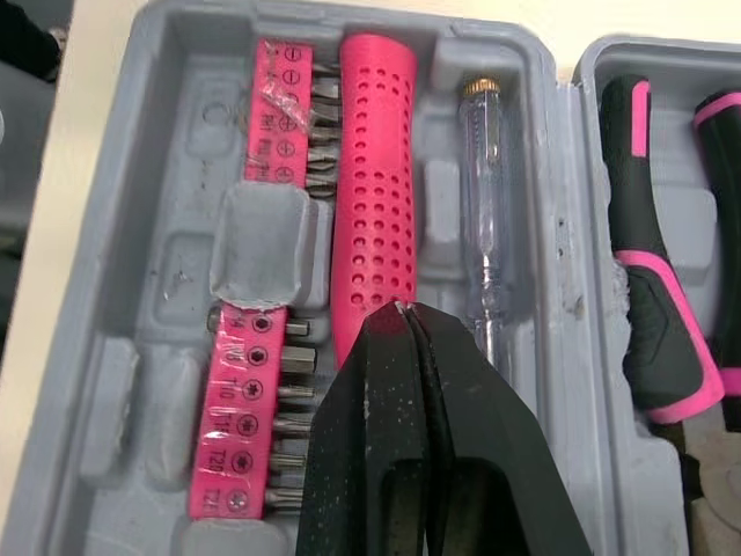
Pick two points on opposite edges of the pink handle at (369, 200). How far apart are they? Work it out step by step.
Actual span ≈ 2.0 cm
Edge pixels: (337, 200), (413, 200)
Span in pixels = 413 - 337 = 76 px
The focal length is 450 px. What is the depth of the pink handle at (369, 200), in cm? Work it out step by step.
Distance = focal length × actual span / span in pixels = 450 × 2.0 / 76 = 11.8 cm
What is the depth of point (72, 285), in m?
0.102
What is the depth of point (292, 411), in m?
0.107
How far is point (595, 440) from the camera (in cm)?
10.1
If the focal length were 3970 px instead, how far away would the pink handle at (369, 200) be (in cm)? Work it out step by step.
Distance = focal length × actual span / span in pixels = 3970 × 2.0 / 76 = 104.5 cm
